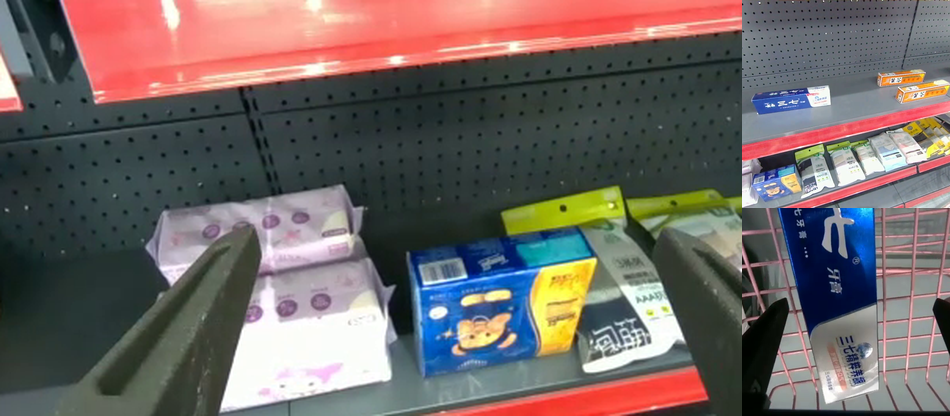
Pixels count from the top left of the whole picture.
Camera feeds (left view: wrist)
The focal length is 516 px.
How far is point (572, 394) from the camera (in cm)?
53.1
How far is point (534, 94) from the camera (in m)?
0.639
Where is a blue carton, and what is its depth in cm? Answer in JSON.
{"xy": [501, 302], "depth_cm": 46.3}
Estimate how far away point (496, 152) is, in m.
0.685
